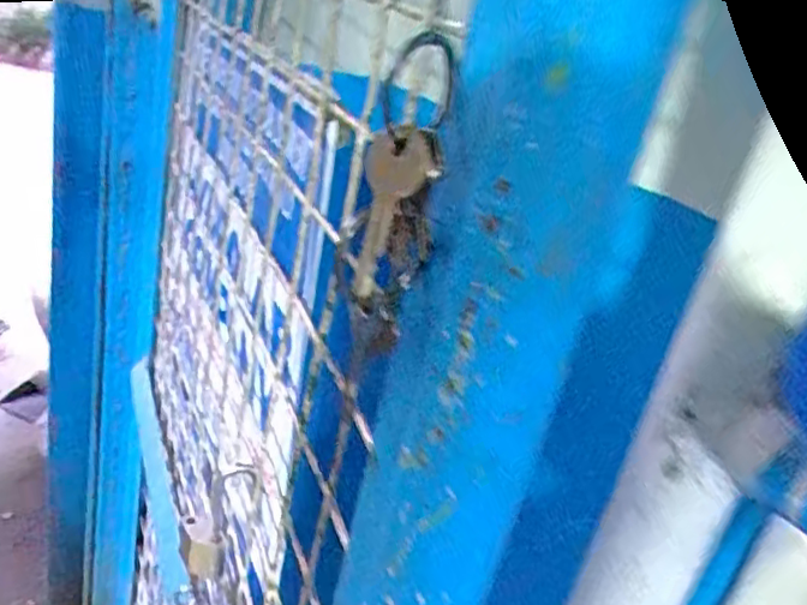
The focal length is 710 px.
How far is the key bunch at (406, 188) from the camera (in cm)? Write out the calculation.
Edge pixels: (424, 29), (380, 347)
Real size ≈ 9.7 cm
Size in the image = √((424 - 380)² + (347 - 29)²) = 321 px
Depth = focal length · real size / size in the image = 710 · 9.7 / 321 = 21.5 cm
